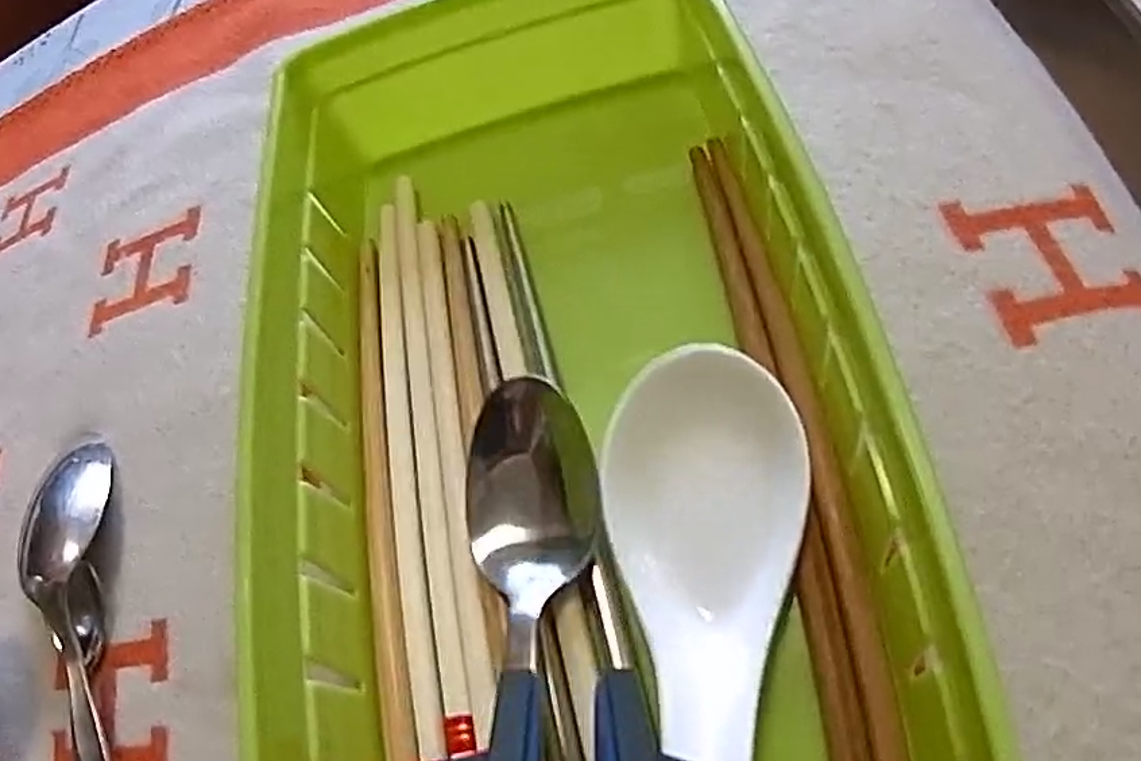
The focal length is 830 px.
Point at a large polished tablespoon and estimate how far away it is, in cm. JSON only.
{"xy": [70, 502], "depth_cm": 21.4}
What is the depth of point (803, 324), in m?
0.17
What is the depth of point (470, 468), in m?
0.17
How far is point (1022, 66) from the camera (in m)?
0.20
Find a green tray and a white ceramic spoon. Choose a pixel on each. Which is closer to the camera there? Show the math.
Green tray: at (564, 88), depth ~ 22.3 cm
White ceramic spoon: at (707, 447), depth ~ 16.2 cm
Depths: 16.2 < 22.3
Closer: white ceramic spoon
